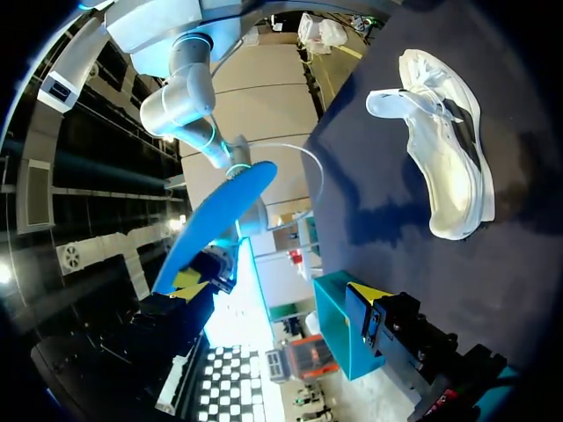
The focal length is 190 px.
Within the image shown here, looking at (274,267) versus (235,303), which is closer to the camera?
(235,303)

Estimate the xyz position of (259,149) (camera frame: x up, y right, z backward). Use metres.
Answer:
(0.809, -0.243, -2.162)

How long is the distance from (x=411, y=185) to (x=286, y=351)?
10.702 ft

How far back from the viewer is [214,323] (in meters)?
1.433

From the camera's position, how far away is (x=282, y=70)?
204.4 cm

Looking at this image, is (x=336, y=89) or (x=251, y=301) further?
(x=336, y=89)

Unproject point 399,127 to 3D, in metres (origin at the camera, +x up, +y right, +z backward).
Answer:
(0.182, 0.247, -0.294)

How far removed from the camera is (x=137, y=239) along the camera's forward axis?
4.066 meters

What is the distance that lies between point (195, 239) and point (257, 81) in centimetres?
259.6

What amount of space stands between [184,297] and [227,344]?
1850mm

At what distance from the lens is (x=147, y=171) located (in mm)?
4634

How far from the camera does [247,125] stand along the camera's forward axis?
2.089m

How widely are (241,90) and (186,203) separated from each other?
5.053m

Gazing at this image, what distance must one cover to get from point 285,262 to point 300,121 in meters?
1.932

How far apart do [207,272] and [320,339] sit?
3287 mm

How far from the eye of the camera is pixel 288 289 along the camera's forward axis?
2.625m

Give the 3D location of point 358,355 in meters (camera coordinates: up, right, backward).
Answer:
(-0.418, 0.234, -0.401)

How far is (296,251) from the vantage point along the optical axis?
6.642ft

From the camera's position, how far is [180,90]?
0.297 m

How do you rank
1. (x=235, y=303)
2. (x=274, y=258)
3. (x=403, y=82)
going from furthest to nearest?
(x=274, y=258) → (x=235, y=303) → (x=403, y=82)

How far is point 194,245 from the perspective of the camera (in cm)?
19.0

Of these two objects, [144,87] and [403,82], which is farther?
[144,87]

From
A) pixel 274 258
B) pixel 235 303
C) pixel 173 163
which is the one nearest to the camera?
pixel 235 303
